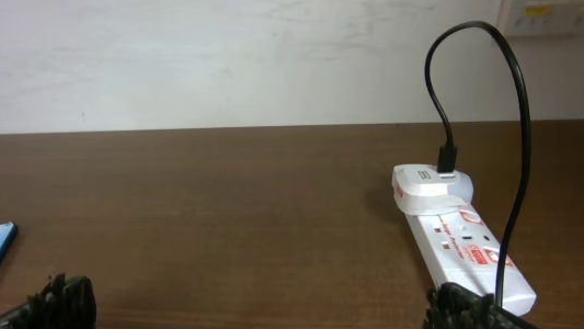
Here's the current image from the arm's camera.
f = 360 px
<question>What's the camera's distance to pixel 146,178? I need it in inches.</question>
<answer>18.8 inches</answer>
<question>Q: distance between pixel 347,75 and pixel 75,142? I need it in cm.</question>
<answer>47.6 centimetres</answer>
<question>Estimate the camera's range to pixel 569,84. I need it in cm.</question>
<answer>60.3 centimetres</answer>
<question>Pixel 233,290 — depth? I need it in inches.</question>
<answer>12.2 inches</answer>
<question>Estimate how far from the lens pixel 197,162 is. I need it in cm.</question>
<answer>51.2 centimetres</answer>
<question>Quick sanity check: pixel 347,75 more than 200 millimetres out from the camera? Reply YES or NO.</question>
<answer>YES</answer>
